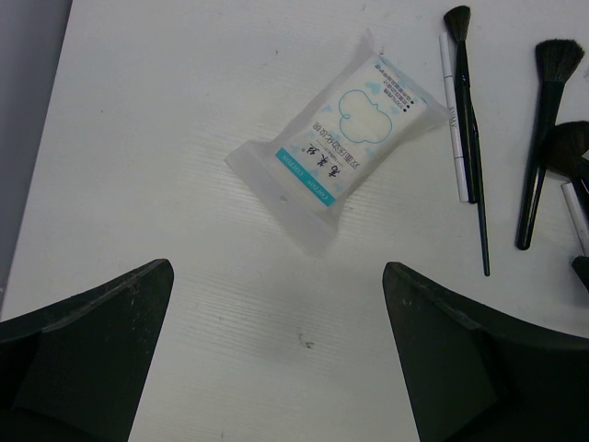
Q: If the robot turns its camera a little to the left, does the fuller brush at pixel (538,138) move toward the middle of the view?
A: No.
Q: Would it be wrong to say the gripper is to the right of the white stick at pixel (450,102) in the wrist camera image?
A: Yes.
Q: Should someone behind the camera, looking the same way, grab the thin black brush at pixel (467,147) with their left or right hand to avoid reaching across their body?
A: Right.
